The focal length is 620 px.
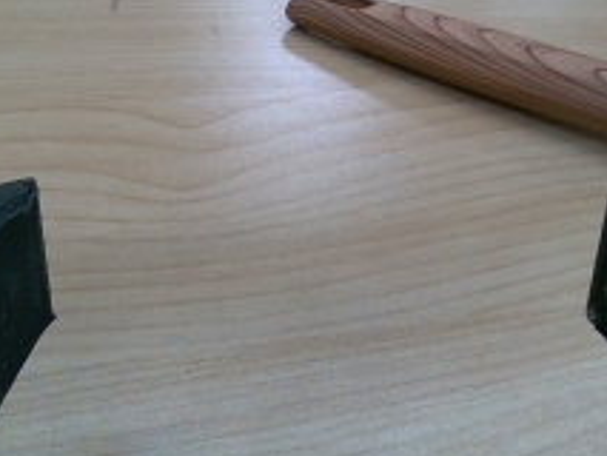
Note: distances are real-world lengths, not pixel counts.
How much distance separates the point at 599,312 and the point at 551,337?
0.05 metres

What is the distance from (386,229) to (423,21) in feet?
0.25

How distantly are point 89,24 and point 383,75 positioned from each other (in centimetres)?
10.2

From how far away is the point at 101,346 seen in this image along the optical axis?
13.0 cm

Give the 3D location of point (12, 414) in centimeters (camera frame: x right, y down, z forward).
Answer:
(-5.7, 3.7, 11.8)

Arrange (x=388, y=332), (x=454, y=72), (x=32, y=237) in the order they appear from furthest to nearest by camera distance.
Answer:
1. (x=454, y=72)
2. (x=388, y=332)
3. (x=32, y=237)

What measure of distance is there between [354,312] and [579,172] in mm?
85

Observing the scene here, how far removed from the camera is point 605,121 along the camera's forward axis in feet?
0.59

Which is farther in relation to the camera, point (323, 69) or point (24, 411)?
point (323, 69)

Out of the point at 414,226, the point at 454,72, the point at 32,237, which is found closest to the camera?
the point at 32,237

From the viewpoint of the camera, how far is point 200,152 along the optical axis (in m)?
0.17

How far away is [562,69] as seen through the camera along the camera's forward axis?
182 millimetres

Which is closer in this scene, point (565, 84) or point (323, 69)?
point (565, 84)

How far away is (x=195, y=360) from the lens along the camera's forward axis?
13.0 centimetres

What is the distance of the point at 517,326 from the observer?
14.5 cm

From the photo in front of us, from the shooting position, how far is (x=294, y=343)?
0.14 meters

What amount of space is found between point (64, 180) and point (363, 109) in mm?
90

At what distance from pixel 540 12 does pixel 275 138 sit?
0.13 meters

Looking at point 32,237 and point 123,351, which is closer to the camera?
point 32,237

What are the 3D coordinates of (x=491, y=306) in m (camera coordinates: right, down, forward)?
(0.043, 0.018, 0.148)

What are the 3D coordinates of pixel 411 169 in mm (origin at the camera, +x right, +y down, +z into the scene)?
(30, -16, 175)

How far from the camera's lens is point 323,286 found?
146 millimetres

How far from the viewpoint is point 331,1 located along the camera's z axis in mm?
205
